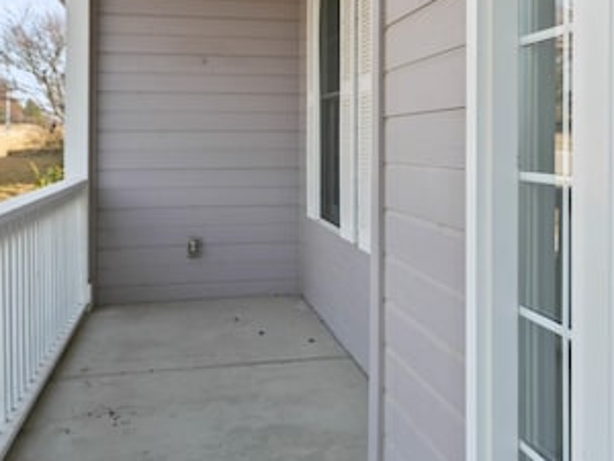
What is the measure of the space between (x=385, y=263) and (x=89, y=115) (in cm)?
378

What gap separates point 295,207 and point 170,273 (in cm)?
107

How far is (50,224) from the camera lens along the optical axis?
14.9 ft

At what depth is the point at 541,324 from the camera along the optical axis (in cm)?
164

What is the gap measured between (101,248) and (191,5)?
75.9 inches

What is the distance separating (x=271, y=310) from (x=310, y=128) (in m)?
1.36

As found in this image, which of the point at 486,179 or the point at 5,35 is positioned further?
the point at 5,35

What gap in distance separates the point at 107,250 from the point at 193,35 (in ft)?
5.65

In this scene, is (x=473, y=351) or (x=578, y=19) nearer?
(x=578, y=19)

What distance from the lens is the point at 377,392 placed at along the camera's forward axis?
261 centimetres

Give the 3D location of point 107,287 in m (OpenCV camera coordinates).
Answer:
(-1.48, 0.42, 6.02)

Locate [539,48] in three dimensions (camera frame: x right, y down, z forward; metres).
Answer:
(0.49, -0.38, 1.63)

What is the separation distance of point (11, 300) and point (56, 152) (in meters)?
3.26

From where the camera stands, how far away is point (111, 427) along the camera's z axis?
349 centimetres

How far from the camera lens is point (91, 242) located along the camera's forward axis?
229 inches

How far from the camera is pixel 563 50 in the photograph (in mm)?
1525

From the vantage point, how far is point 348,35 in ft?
15.1

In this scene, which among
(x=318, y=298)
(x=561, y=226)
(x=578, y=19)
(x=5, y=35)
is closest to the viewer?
(x=578, y=19)

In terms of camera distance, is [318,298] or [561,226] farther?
[318,298]

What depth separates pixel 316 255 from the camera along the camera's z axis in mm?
5599

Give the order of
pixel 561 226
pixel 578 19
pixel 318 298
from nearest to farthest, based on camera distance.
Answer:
pixel 578 19, pixel 561 226, pixel 318 298

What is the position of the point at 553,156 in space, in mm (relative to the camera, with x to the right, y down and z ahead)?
(498, -149, 1579)

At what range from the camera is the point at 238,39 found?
19.9 ft
